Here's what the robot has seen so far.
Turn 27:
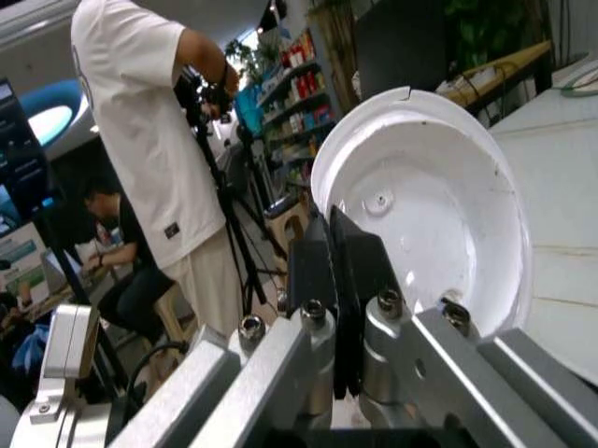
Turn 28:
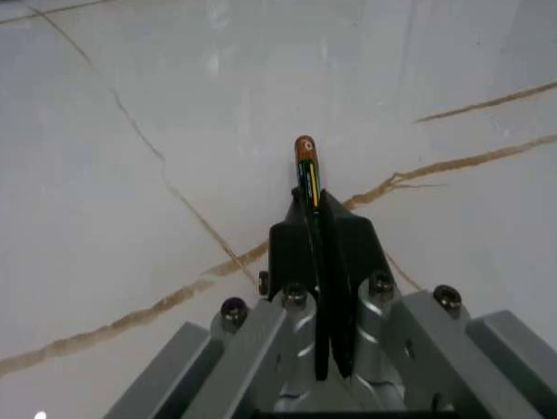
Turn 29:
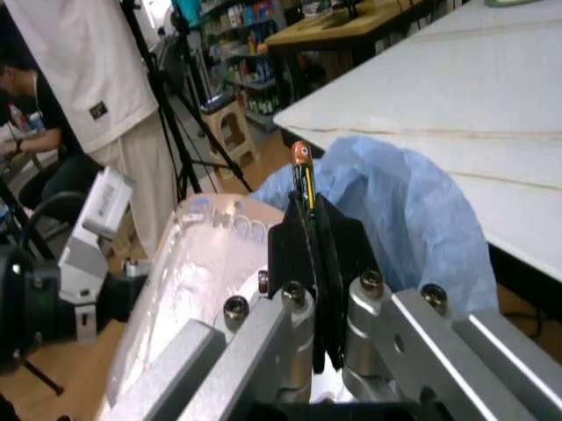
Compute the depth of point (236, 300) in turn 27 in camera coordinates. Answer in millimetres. 1140
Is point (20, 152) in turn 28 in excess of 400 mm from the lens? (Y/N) N
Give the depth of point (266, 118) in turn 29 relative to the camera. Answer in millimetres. 2768
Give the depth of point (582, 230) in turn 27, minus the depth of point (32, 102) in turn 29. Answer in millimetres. -1559
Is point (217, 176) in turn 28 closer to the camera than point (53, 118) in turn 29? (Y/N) Y
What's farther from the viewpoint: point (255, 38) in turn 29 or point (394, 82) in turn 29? point (255, 38) in turn 29
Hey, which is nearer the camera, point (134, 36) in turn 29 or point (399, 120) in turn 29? point (399, 120) in turn 29
